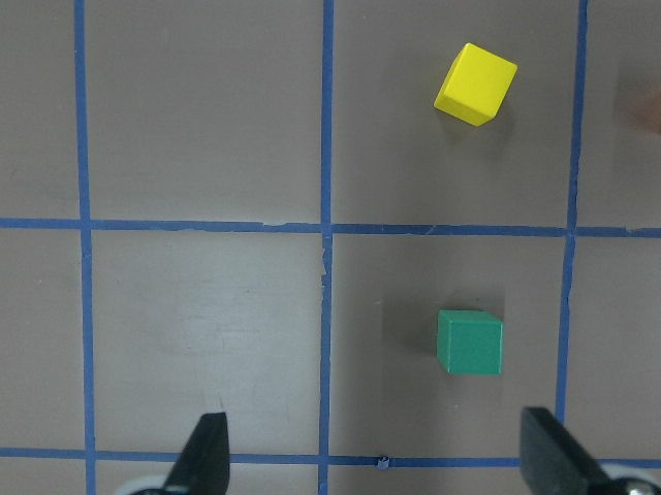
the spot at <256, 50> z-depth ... 46.2 cm
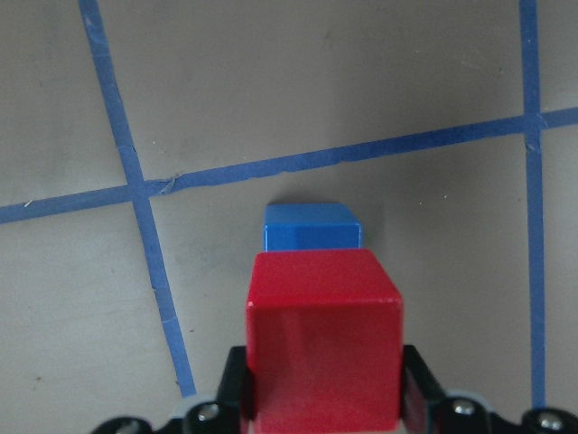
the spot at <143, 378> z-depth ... 27.5 cm
